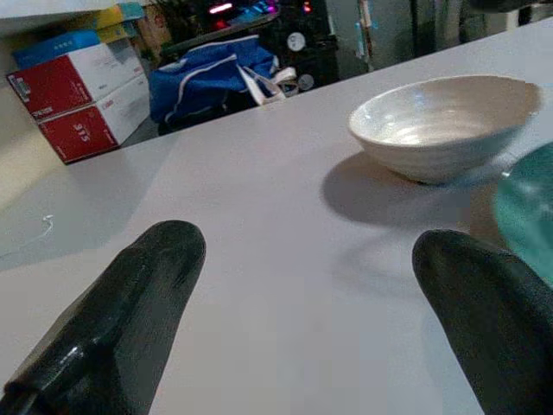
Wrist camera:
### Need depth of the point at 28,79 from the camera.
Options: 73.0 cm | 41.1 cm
73.0 cm

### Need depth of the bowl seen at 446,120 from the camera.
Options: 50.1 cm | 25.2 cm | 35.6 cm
35.6 cm

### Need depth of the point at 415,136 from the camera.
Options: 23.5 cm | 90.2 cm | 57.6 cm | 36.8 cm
36.8 cm

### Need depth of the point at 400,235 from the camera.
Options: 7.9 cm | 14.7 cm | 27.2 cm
27.2 cm

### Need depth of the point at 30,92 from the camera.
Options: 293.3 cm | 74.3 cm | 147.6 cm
74.3 cm

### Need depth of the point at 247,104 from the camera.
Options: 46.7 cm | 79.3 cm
79.3 cm

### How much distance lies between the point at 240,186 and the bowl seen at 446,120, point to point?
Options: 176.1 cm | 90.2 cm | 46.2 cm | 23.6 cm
23.6 cm

